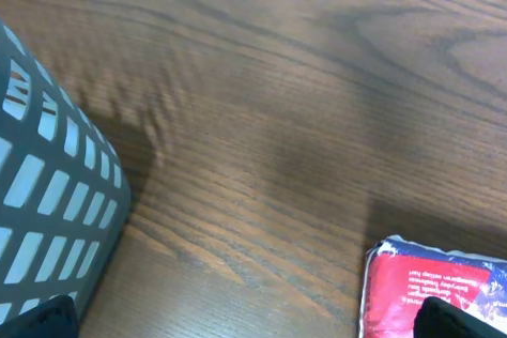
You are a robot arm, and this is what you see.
### Compute the up-down displacement of the large grey plastic basket at [15, 193] from the gripper's pointing axis in the gripper frame. Measure in cm. Just the number. Positive means up.
0.6

### Would the hand remain short of the large grey plastic basket at [15, 193] following a 3 cm forward move along its axis? (yes/no)
yes

### Which side of the fingers is the large grey plastic basket at [15, 193] on, and how far over, in cm? Just the number. Count right as positive.
-10.0

